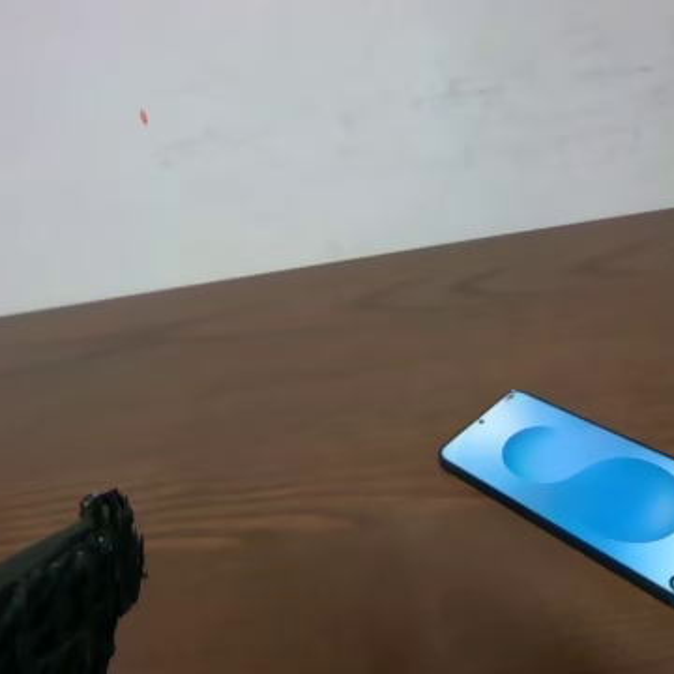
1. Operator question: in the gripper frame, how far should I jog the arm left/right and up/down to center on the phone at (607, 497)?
92 mm right and 133 mm down
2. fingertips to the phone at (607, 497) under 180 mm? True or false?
False
